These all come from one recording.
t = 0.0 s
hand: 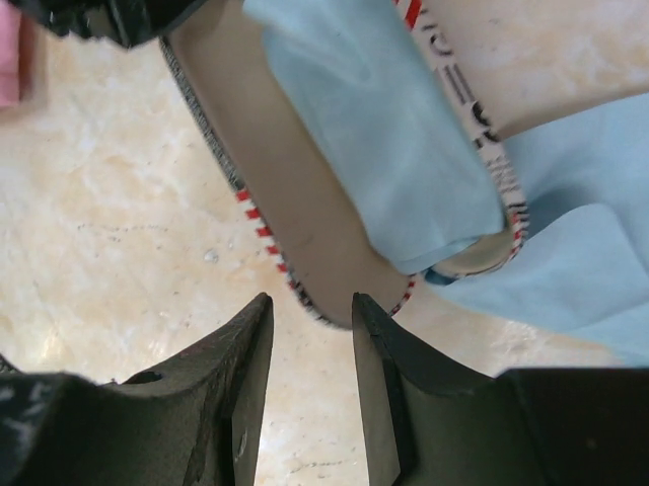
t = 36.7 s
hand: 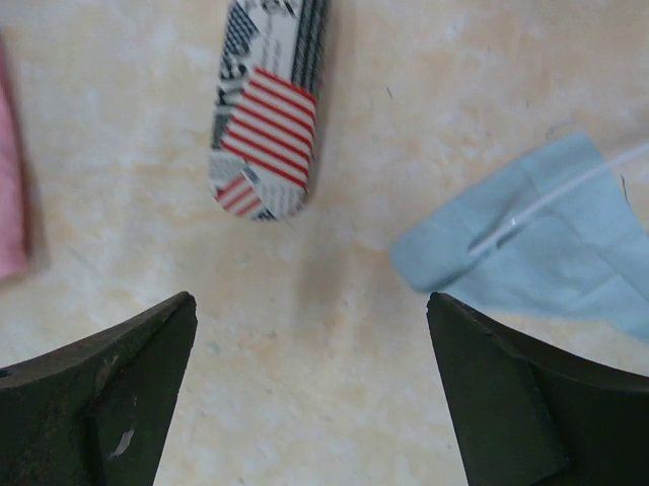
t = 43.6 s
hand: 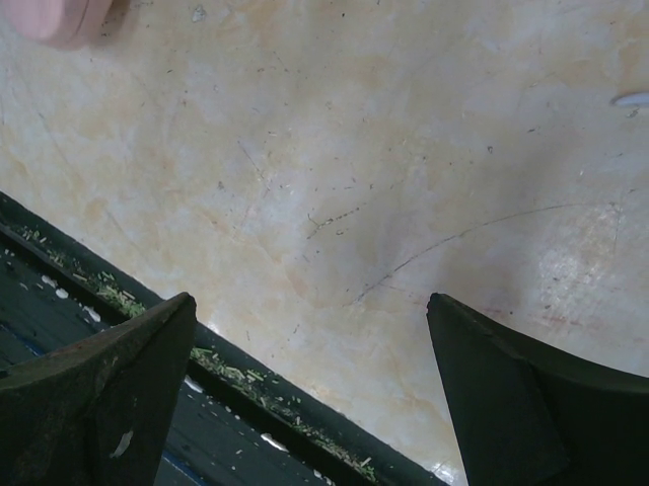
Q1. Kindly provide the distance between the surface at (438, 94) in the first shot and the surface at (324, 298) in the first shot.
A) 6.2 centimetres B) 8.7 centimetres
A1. B

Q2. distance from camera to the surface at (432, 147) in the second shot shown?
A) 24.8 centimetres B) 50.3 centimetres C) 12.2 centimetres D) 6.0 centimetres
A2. A

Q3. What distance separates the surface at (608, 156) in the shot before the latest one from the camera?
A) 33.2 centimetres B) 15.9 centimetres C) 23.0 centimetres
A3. C

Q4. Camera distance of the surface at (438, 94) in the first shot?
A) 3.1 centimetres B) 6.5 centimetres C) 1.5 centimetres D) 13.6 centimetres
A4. D

